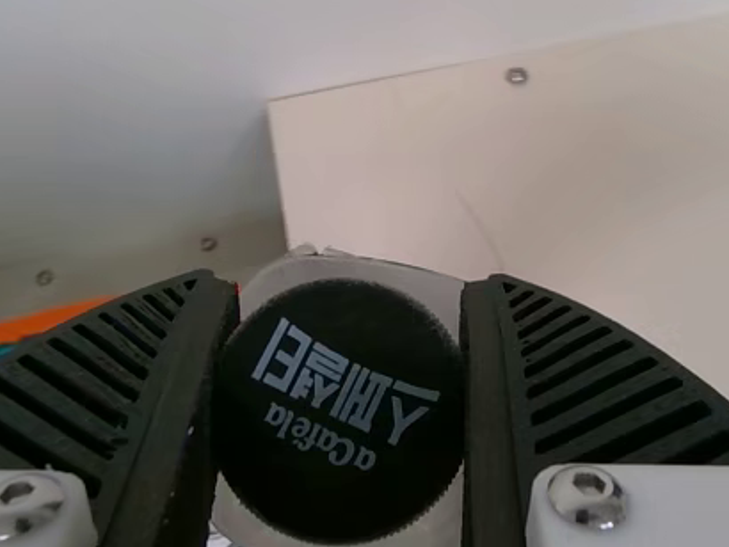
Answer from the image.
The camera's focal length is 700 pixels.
How far is the surface at 441,100 from where the picture was taken? A rough figure will do. Answer: about 459mm
How far from the camera would you say the surface at 544,11 is? A rough figure will do. Answer: about 436mm
Find out if the surface at 678,77 is farther than 1000mm from the camera Answer: no
Quick one: depth of the surface at 390,405? A rough figure will do. Answer: about 101mm
